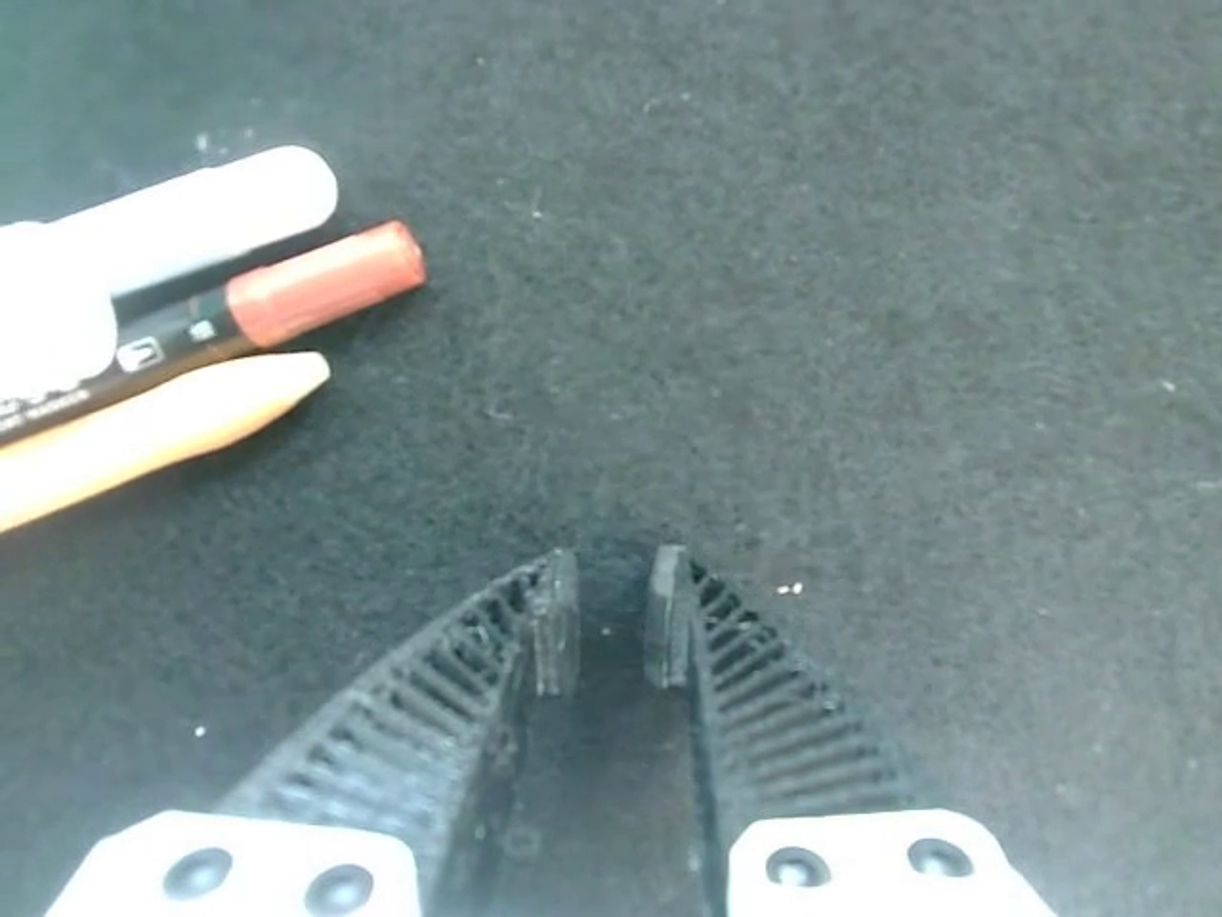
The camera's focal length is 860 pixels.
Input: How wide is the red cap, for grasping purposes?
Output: Just about 1.1 cm.
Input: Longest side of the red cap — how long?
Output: It's 3.0 cm long.
